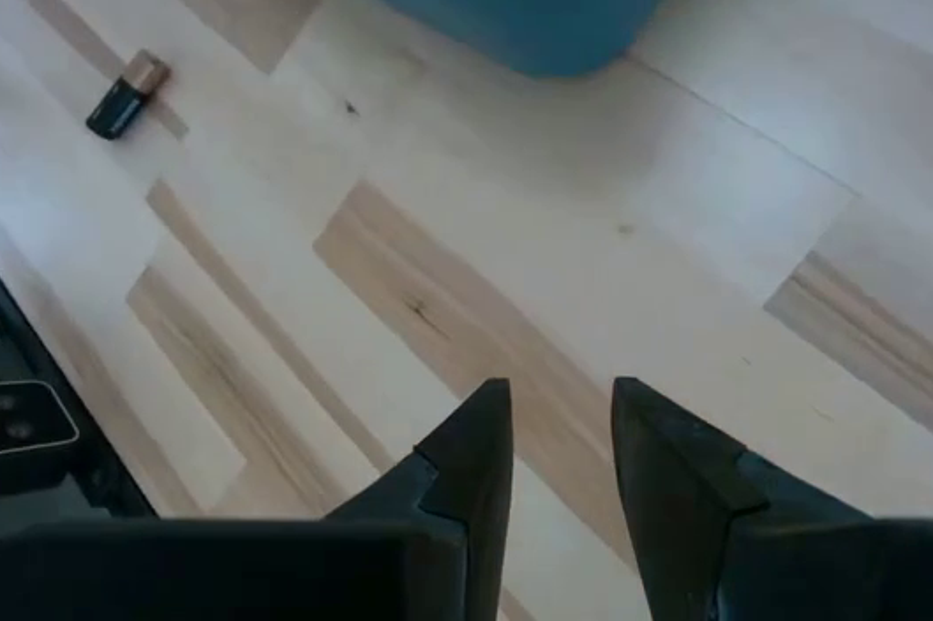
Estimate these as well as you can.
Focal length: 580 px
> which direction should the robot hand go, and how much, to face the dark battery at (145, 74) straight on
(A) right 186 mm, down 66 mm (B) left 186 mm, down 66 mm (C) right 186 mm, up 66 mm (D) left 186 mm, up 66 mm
D
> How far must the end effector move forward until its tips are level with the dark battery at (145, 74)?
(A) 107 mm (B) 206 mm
B
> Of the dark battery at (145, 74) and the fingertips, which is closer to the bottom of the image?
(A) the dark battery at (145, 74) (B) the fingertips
B
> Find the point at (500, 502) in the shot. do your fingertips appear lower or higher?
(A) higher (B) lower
A
